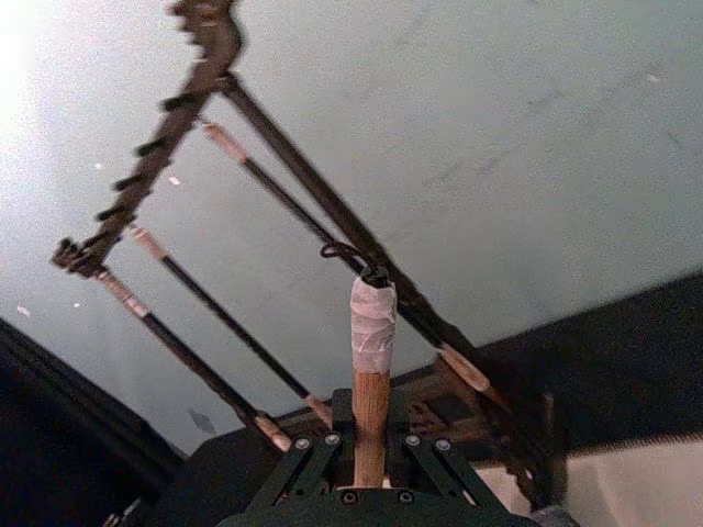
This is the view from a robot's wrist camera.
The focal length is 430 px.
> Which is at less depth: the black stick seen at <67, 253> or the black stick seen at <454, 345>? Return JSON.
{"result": "black stick seen at <454, 345>"}
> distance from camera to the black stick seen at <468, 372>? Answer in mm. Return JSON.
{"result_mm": 255}
